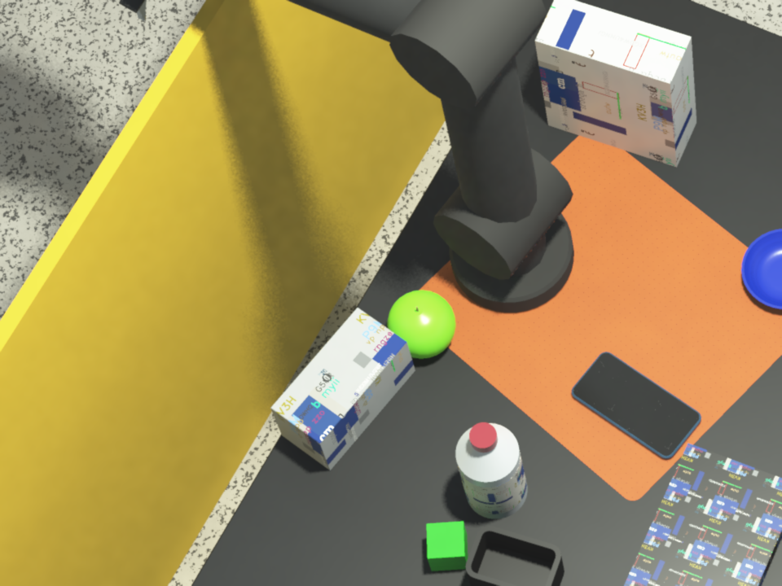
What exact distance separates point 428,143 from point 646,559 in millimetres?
1127

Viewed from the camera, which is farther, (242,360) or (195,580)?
(242,360)

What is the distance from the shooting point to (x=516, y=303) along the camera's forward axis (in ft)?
10.878

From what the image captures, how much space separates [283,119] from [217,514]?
0.629 metres

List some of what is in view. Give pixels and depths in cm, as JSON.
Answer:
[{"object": "box", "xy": [617, 80], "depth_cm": 326.2}]

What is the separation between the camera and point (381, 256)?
408.6cm

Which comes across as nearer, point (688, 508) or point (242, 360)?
point (688, 508)

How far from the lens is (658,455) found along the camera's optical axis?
323.6 cm

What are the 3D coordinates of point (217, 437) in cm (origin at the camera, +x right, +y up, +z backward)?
(-23.2, -19.3, -385.2)

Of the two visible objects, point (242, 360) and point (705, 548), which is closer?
point (705, 548)

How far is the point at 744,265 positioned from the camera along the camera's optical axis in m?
3.306

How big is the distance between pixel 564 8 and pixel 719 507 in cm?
59.0

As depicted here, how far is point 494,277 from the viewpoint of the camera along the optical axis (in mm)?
3271

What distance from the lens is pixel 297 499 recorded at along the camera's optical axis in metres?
3.274

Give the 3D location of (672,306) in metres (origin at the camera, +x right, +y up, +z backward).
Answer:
(0.323, -0.015, -3.318)

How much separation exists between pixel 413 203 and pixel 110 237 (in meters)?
0.906

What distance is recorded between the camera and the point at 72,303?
3.265m

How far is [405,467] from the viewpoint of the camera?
128.90 inches
